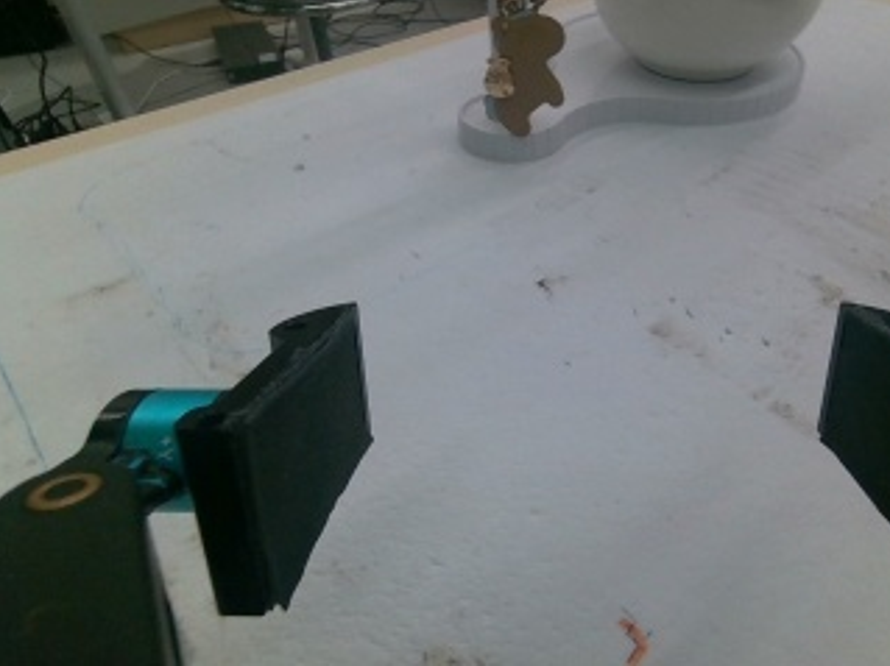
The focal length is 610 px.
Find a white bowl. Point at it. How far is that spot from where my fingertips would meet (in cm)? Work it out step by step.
Where the fingertips would meet: pixel (596, 366), depth ≈ 11.2 cm
White bowl: pixel (696, 37), depth ≈ 32.2 cm
Forward = object depth - fingertip depth = 32.2 - 11.2 = 21.0 cm
Right of the fingertips ≈ 7.4 cm
Down from the fingertips ≈ -16.4 cm
Total distance = sqrt(forward^2 + right^2 + down^2) = sqrt(21.0^2 + 7.4^2 + (-16.4)^2) = 27.7 cm
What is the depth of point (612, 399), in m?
0.202
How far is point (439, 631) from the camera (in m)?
0.148
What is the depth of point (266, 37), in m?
1.780
